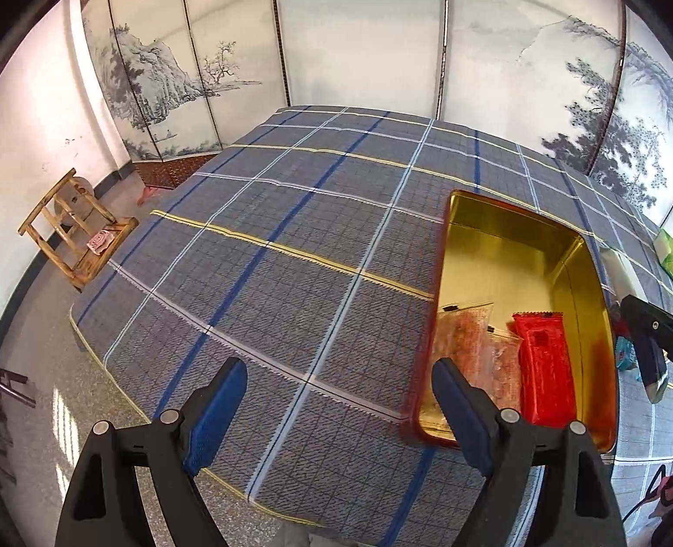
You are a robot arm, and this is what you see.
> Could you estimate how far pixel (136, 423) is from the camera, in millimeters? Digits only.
160
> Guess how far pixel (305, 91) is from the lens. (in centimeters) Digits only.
73.5
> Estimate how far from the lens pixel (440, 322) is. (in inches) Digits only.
7.4
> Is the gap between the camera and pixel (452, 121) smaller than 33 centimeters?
No
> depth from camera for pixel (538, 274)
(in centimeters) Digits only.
23.4
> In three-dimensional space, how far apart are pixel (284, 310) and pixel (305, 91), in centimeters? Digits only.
81.4
